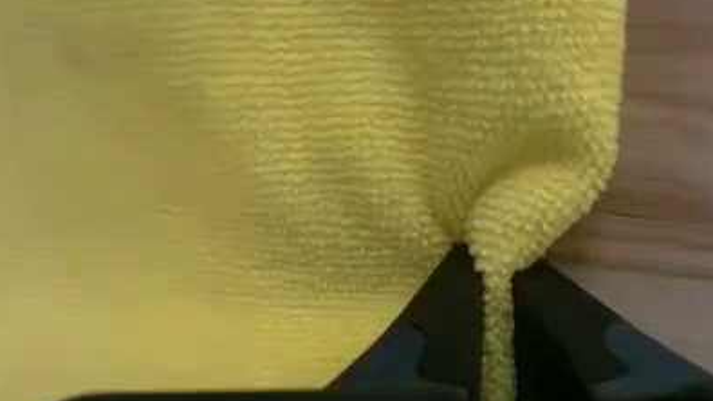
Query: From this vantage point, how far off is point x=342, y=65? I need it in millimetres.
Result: 115
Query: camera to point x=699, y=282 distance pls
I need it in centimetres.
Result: 9.7
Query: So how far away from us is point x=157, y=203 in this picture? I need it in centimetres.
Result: 13.8
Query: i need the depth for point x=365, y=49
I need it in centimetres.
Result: 11.3
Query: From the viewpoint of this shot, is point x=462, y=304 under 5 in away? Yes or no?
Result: yes
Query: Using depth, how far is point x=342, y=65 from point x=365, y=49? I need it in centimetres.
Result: 0.6
